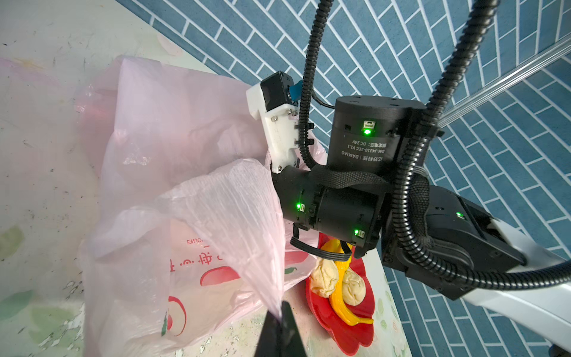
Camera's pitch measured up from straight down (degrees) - 58 degrees
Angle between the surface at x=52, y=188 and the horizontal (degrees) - 0 degrees
